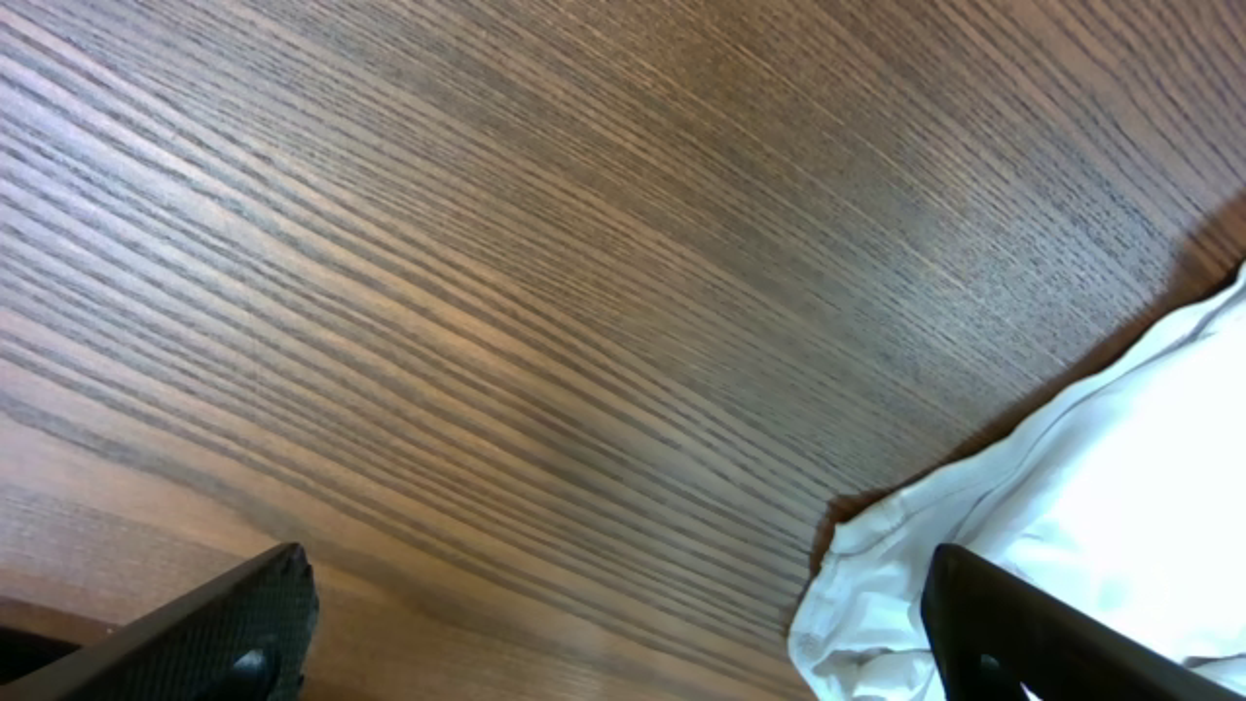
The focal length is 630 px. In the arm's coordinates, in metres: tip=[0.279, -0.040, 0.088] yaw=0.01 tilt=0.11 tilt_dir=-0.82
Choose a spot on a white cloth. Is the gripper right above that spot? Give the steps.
White cloth: at (1097, 503)
Going straight down, the gripper lands at: (596, 290)
Offset right in the picture ≈ 0.182 m
Offset up in the picture ≈ -0.085 m
Picture right, in the arm's axes = (cos(yaw), sin(yaw)) = (cos(0.01), sin(0.01)) = (1.000, 0.010)
Picture up, in the arm's axes = (-sin(yaw), cos(yaw)) = (-0.010, 1.000)
Move = offset right · picture right + offset up · picture up = 0.182 · (1.000, 0.010) + (-0.085) · (-0.010, 1.000) = (0.183, -0.083) m
New position = tip + move = (0.279, -0.040) + (0.183, -0.083) = (0.462, -0.123) m
Distance to move = √(0.183² + (-0.083)²) = 0.201 m
Lined up (within 0.02 m)? 0.201 ≥ 0.02, so no
